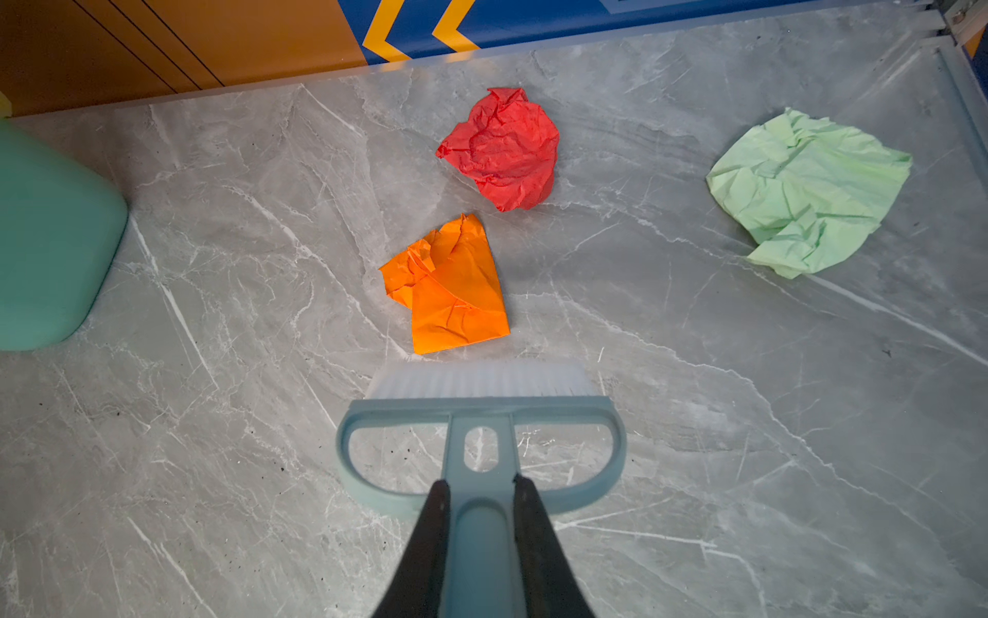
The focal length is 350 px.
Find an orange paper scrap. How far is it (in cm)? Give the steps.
Pixel: (440, 277)
Opposite edges: (428, 234), (459, 346)
Span in the image = √((459 - 428)² + (346 - 234)²) = 116 px
Physical span ≈ 9.1 cm
Depth = focal length · physical span / span in the image = 350 · 9.1 / 116 = 27.5 cm
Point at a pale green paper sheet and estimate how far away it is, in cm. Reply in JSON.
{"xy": [808, 181], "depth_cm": 25.6}
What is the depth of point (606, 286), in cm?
27.7
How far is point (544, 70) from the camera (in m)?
0.349
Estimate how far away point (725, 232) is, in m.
0.273
